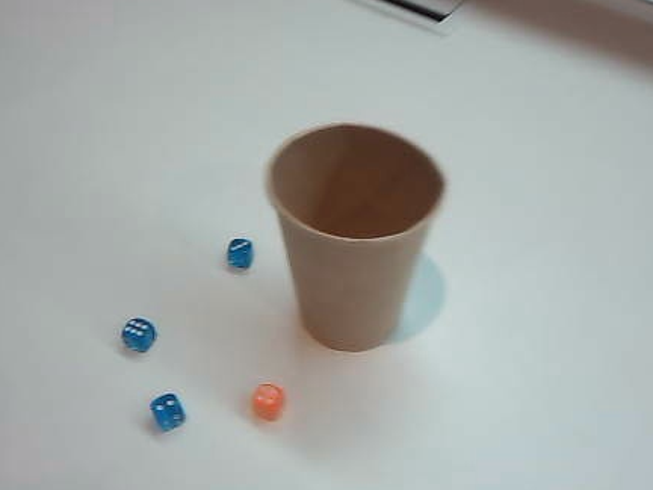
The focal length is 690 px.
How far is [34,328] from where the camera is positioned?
34.6 centimetres

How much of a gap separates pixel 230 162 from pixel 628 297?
245 mm

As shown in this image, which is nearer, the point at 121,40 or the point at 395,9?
the point at 121,40

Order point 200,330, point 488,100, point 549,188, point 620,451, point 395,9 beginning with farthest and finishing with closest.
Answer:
1. point 395,9
2. point 488,100
3. point 549,188
4. point 200,330
5. point 620,451

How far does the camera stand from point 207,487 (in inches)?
11.47

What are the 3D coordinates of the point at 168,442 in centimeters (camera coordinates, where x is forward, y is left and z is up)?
(30.5, 6.9, -8.6)

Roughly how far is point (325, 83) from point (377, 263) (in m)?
0.245

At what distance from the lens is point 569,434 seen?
30.7 cm

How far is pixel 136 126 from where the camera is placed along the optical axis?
45.4 centimetres

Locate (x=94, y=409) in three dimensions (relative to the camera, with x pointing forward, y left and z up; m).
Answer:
(0.316, 0.104, -0.074)

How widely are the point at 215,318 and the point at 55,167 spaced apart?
0.156 metres

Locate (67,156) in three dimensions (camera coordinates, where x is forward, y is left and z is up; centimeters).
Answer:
(43.3, 15.8, 5.4)

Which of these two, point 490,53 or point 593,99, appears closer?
point 593,99

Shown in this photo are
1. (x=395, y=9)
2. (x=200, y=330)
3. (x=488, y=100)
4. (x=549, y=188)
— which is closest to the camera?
(x=200, y=330)

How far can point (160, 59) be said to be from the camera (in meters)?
0.505

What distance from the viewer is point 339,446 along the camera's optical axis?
0.996ft

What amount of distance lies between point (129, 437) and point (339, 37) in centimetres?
34.4

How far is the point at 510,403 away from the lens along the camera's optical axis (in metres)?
0.318

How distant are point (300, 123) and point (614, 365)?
0.247 metres

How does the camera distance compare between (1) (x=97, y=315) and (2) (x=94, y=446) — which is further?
(1) (x=97, y=315)

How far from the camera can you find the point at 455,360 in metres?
0.334

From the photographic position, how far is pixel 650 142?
44.8cm

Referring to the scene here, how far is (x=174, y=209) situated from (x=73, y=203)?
0.189ft
